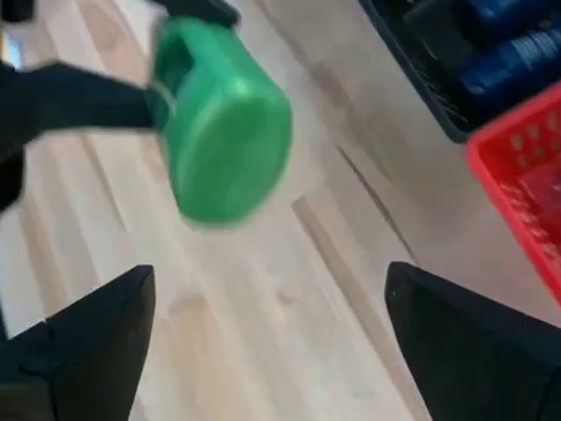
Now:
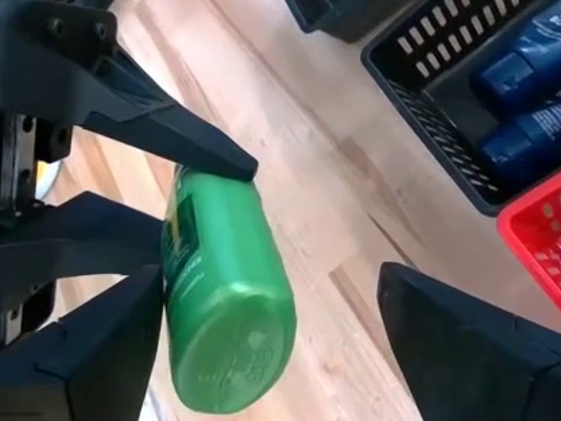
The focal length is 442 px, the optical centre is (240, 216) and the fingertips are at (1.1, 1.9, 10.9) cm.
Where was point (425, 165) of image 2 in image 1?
[398, 97]
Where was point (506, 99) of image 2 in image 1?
[489, 25]
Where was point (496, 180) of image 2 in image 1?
[468, 110]
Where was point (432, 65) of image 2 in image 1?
out of view
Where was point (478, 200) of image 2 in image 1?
[449, 126]
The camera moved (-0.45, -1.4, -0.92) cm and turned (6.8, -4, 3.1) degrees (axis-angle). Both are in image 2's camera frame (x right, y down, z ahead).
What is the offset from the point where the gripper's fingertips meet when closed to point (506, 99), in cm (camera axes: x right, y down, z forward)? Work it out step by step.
Same point in image 1: (489, 25)
Lens distortion: small
Corrected for the turn = (489, 25) rotated by (-6.8, 4, -3.1) degrees = (509, 64)
Disparity in y = 64 − 99 = -35 px
Pixels from centre = 64 − 216 = -152 px
Depth = (focal length × move down − pixels from centre × move ahead) / disparity = (442 × (-1.4) − (-152) × (-0.92)) / (-35) = (-618.8 − 139.84) / (-35) = -758.64 / (-35) = 21.7 cm
Right of the camera ≈ 13.2 cm
Down from the camera ≈ -5.8 cm
From the fingertips = (right, down, depth) − fingertips = (13.2, -5.8, 21.7) − (1.1, 1.9, 10.9) = (12.1, -7.7, 10.8) cm
Between the fingers? no
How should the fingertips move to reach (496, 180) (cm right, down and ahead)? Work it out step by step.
Same point in image 1: (468, 110)
Lens distortion: small
Corrected for the turn = (468, 110) rotated by (-6.8, 4, -3.1) degrees = (498, 148)
Disparity in y = 148 − 180 = -32 px
Pixels from centre = 148 − 216 = -68 px
Depth = (focal length × move down − pixels from centre × move ahead) / disparity = (442 × (-1.4) − (-68) × (-0.92)) / (-32) = (-618.8 − 62.56) / (-32) = -681.36 / (-32) = 21.3 cm
Right of the camera ≈ 12.5 cm
Down from the camera ≈ -1.8 cm
From the fingertips = (right, down, depth) − fingertips = (12.5, -1.8, 21.3) − (1.1, 1.9, 10.9) = (11.4, -3.7, 10.4) cm
Between the fingers? no
